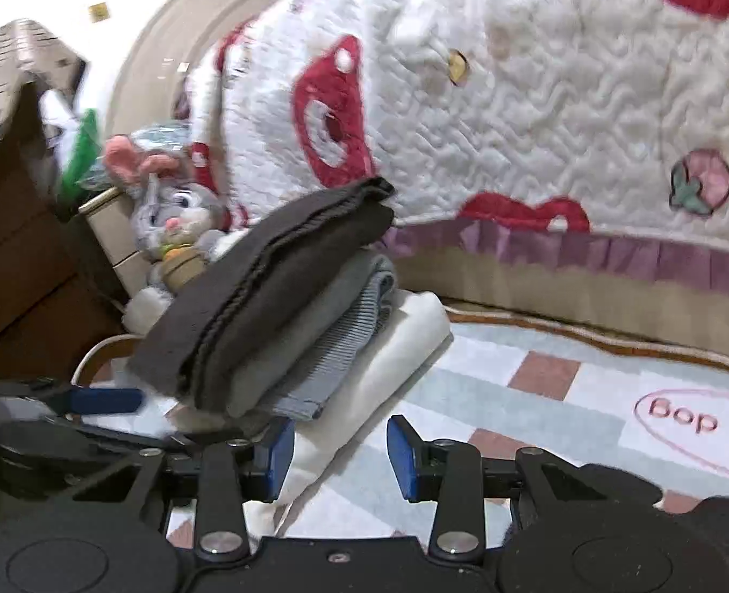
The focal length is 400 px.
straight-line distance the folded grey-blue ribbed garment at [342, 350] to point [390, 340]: 6.3 centimetres
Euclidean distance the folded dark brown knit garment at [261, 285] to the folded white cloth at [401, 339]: 17.4 centimetres
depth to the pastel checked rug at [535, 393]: 39.1 centimetres
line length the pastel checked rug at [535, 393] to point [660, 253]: 20.3 centimetres
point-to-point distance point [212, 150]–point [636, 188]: 80.0 centimetres
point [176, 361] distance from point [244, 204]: 48.5 centimetres
